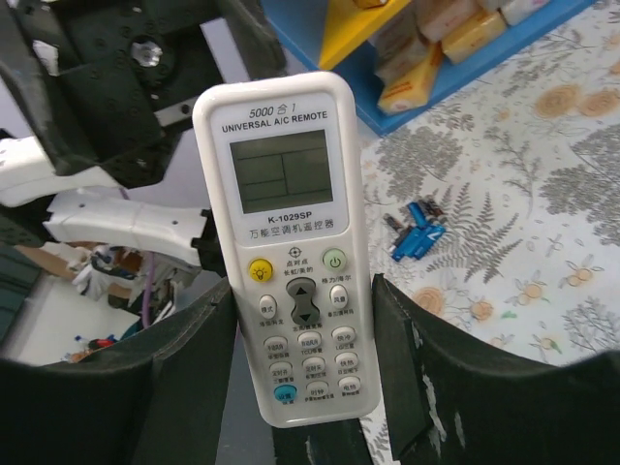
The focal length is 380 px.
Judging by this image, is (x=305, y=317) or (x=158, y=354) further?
(x=305, y=317)

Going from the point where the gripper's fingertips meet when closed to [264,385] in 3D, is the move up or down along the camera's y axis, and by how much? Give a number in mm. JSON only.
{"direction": "down", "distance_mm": 36}

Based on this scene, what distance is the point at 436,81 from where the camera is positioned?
1.655ft

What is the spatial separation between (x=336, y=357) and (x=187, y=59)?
0.195 metres

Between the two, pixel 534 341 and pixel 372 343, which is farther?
pixel 534 341

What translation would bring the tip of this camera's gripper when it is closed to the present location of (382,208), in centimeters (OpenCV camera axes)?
(9.3, -5.5, 33.7)

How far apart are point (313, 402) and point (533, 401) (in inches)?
4.27

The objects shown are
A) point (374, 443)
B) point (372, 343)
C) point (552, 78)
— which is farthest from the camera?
point (552, 78)

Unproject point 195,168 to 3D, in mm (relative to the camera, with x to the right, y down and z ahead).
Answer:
(-234, -140, 773)

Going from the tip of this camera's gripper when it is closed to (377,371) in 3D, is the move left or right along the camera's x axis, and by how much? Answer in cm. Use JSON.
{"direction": "right", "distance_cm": 2.6}

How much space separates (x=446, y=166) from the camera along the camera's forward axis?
43.7cm

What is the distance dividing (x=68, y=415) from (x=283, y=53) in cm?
14.9

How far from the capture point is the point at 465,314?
1.097 feet

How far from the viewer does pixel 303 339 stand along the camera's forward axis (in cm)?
13.2

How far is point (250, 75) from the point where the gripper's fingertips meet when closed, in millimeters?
127

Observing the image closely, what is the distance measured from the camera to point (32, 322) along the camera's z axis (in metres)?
2.225

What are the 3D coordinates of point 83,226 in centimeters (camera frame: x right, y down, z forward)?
(-28.3, -1.3, 47.2)

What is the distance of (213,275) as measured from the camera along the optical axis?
78.4 centimetres

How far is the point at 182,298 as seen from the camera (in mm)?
852

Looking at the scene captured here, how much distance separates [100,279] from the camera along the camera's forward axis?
54.21 inches

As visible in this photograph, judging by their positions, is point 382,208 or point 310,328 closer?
point 310,328

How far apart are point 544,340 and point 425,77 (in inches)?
14.15

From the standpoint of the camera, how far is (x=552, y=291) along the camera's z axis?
0.290m

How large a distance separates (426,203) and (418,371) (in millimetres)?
357

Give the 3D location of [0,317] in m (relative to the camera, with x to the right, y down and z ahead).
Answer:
(-1.776, 0.461, 2.156)

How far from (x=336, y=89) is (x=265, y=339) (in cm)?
8.5

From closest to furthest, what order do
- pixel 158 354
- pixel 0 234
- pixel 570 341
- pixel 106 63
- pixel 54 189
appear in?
pixel 158 354
pixel 106 63
pixel 570 341
pixel 54 189
pixel 0 234
